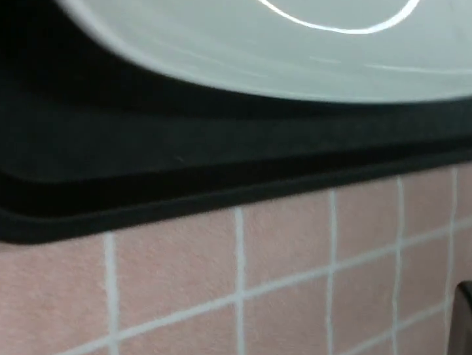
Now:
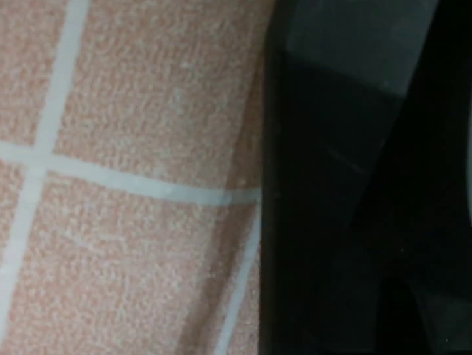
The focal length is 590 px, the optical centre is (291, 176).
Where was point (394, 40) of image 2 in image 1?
out of view
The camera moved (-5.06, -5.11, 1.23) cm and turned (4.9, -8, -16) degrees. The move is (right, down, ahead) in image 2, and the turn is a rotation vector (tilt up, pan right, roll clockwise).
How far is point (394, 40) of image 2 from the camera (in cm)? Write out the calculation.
Same point in image 1: out of view, so can't triangulate
Depth ≈ 10.6 cm
